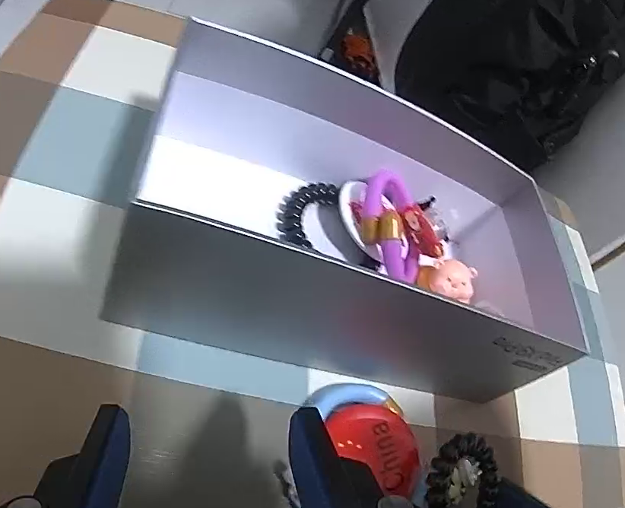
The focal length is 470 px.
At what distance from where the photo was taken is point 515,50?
1.441 feet

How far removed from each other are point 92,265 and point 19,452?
0.222ft

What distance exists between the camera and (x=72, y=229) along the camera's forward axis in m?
0.150

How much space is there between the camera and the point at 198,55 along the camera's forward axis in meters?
0.163

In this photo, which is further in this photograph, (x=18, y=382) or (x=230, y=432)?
(x=230, y=432)

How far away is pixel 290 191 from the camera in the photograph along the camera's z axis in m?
0.211

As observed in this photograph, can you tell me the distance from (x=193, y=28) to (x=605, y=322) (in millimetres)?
351

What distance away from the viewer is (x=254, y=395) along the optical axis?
0.500 feet

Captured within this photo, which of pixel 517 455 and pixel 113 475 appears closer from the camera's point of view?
pixel 113 475

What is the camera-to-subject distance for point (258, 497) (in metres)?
0.134

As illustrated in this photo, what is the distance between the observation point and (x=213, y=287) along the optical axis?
0.405 ft

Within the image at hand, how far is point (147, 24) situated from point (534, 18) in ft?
1.267

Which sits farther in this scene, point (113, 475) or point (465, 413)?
point (465, 413)

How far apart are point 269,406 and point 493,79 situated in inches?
18.21

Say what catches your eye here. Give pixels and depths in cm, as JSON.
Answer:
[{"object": "badge", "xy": [368, 442], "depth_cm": 15.3}, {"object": "black backpack", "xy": [543, 39], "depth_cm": 41.2}]

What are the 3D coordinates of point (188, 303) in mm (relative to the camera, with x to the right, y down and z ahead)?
(-35, 14, 130)

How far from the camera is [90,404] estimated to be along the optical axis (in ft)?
0.402

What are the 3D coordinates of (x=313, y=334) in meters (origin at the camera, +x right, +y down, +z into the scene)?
(0.001, 0.025, 0.147)
